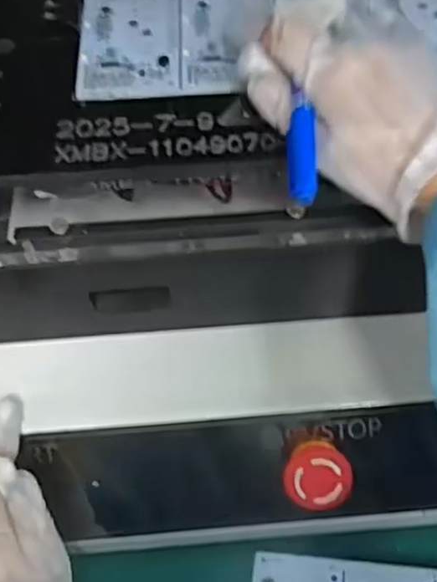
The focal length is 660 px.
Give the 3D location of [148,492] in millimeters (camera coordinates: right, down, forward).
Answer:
(-62, 181, 579)

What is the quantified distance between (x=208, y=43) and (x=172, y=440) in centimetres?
34.2

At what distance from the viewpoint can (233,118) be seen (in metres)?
0.358

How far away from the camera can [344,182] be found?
0.996 ft

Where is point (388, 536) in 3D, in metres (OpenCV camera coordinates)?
(0.106, 0.154, 0.388)

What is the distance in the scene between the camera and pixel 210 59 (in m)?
0.386

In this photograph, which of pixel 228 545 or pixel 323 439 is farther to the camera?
pixel 228 545

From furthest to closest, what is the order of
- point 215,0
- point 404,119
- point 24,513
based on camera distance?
point 215,0
point 24,513
point 404,119

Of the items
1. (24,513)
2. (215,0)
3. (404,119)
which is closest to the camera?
(404,119)

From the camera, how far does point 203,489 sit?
0.576 m

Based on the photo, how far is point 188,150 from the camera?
0.349 metres

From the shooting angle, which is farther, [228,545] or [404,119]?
[228,545]

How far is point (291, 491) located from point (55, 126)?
232 millimetres

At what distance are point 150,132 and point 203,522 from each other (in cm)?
35.4

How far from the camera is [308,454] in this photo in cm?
35.6

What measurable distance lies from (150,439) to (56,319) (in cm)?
17.8

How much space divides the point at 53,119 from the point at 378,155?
17.6cm

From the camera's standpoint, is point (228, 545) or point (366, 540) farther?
point (228, 545)

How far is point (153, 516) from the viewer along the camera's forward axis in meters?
0.570

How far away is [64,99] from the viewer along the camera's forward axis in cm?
37.7

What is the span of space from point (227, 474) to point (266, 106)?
1.161 feet

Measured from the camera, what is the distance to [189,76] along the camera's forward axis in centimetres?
38.0

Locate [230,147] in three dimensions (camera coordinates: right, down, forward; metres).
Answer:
(0.007, -0.072, 0.348)
